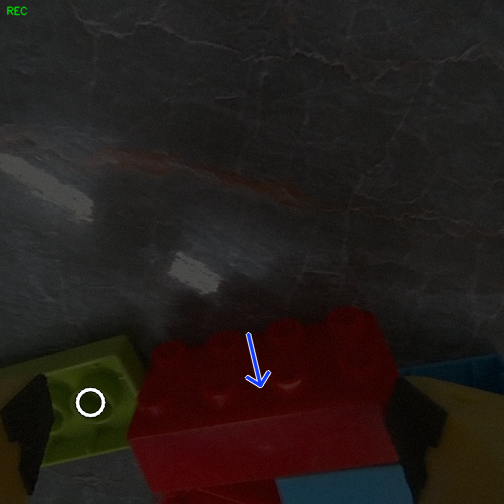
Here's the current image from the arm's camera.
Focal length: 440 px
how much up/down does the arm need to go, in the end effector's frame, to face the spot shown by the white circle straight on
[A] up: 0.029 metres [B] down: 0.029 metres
[B]
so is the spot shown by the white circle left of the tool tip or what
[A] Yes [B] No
[A]
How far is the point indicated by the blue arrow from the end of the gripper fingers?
0.013 metres
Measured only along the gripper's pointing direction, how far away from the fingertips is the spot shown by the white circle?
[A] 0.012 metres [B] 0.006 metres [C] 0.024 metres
[C]
